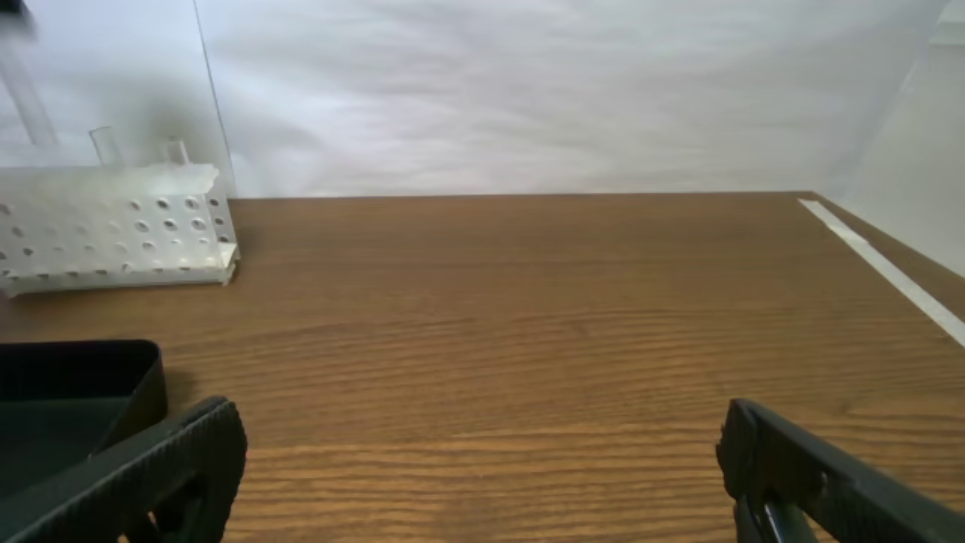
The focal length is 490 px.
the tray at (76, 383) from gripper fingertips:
0.342 meters
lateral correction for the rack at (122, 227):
left
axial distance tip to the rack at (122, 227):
0.270 meters
